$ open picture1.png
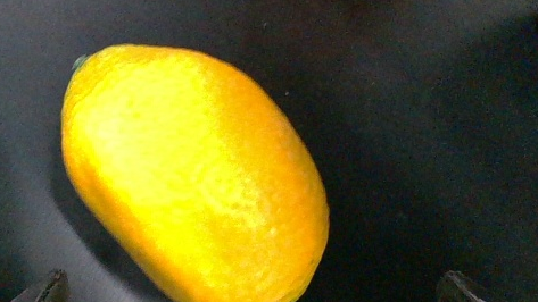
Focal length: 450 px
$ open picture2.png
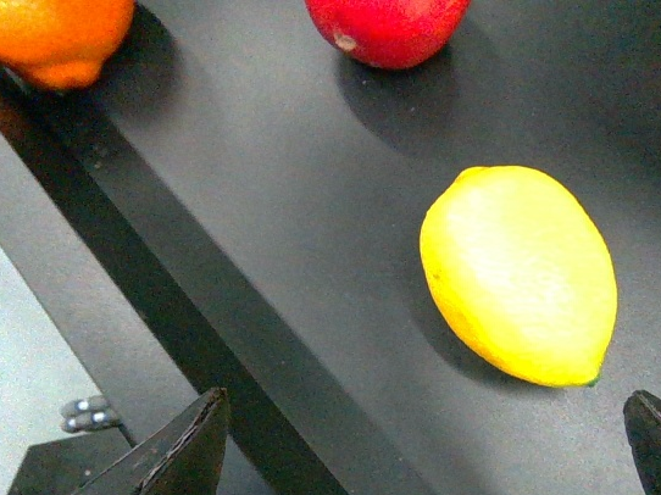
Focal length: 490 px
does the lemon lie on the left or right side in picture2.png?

right

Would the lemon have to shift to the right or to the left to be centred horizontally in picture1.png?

right

